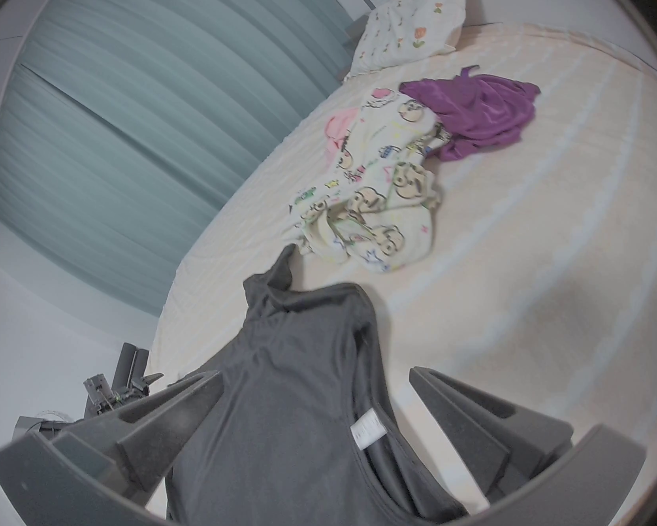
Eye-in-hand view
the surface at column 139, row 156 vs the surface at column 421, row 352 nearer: the surface at column 421, row 352
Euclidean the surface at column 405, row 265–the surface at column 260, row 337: 22.9 cm
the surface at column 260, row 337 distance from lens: 28.9 cm
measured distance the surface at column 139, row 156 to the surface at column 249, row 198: 111.3 cm
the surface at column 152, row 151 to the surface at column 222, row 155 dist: 51.4 cm
